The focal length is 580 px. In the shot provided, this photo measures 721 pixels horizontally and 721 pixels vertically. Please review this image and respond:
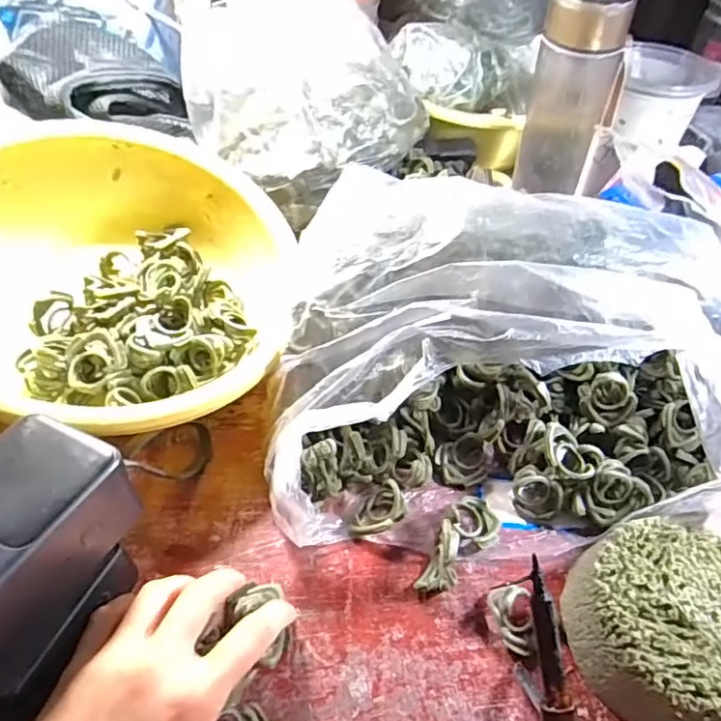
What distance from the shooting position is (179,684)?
0.221 metres

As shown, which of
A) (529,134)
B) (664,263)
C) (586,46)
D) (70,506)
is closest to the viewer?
(70,506)

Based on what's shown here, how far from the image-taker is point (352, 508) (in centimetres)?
35.4

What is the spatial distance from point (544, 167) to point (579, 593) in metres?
0.411

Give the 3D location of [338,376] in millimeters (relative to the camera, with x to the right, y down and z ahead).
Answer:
(-12, 10, 337)

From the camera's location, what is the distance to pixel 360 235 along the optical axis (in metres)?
0.394

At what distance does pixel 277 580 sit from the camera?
0.318 m

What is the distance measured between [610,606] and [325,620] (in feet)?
0.492

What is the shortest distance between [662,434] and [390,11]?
0.514 m

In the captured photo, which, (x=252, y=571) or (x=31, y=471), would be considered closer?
(x=31, y=471)

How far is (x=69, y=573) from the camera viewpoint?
0.251 metres

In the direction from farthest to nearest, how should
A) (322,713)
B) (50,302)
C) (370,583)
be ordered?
1. (50,302)
2. (370,583)
3. (322,713)

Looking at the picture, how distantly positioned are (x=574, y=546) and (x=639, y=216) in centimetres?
21.8

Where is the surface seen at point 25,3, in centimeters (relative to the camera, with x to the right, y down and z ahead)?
(-31.5, -33.5, 61.1)

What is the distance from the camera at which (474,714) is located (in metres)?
0.271

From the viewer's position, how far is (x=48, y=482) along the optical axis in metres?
0.247

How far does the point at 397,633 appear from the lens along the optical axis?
0.984ft

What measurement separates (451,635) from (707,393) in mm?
214

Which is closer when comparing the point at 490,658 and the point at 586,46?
the point at 490,658

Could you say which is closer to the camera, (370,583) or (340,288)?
(370,583)

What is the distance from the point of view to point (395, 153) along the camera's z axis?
50.8 centimetres

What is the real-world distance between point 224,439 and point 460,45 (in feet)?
1.400

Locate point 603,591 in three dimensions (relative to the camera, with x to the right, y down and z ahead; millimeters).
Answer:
(126, 119, 279)
